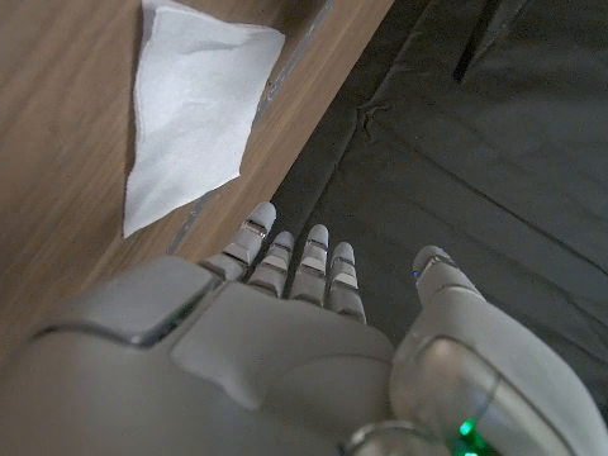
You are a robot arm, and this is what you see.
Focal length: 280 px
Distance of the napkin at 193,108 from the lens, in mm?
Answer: 218 millimeters.
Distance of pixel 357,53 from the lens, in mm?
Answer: 576 millimeters.
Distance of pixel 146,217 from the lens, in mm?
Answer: 239 millimeters.
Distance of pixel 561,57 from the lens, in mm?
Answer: 599 millimeters.
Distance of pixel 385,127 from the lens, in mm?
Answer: 592 millimeters.
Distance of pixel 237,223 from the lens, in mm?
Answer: 464 millimeters.
